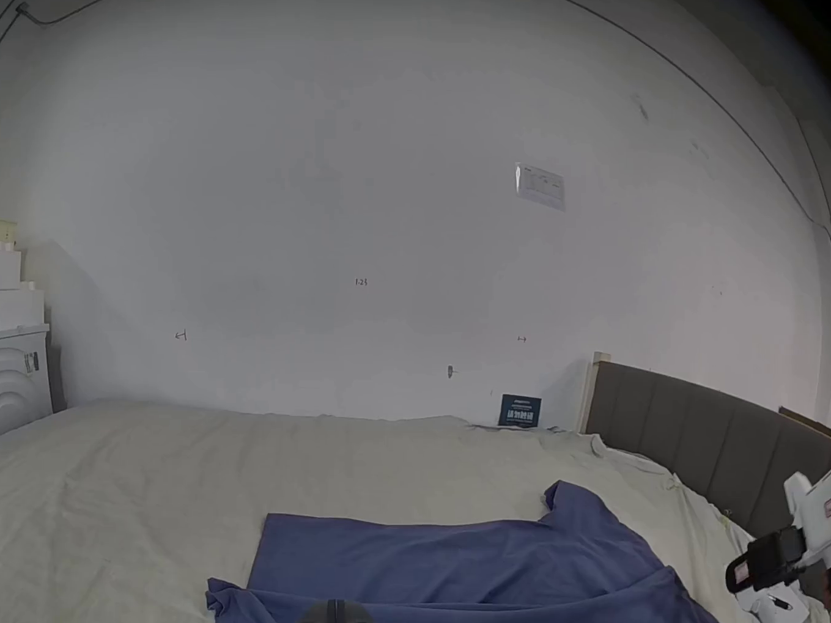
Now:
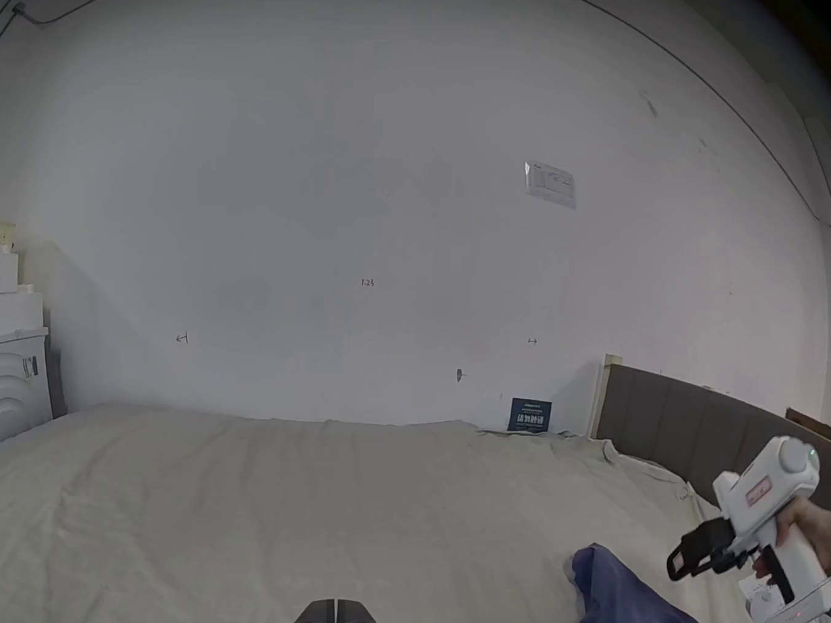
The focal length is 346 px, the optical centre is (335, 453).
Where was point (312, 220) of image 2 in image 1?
[308, 222]
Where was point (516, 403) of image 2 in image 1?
[506, 399]
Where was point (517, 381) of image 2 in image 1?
[507, 378]
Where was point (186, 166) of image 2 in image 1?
[186, 168]
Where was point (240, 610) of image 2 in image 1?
[237, 580]
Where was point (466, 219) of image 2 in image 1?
[457, 221]
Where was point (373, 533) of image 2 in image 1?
[365, 514]
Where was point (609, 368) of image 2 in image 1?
[598, 365]
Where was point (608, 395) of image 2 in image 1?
[596, 391]
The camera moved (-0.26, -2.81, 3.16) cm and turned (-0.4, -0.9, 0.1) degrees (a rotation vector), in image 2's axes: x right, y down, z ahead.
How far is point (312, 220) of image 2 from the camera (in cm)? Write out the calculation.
In image 1: (308, 222)
Lens distortion: too large to triangulate
Depth ≈ 97.9 cm
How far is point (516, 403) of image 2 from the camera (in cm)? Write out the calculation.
In image 1: (506, 399)
Lens distortion: too large to triangulate
Depth ≈ 116.0 cm
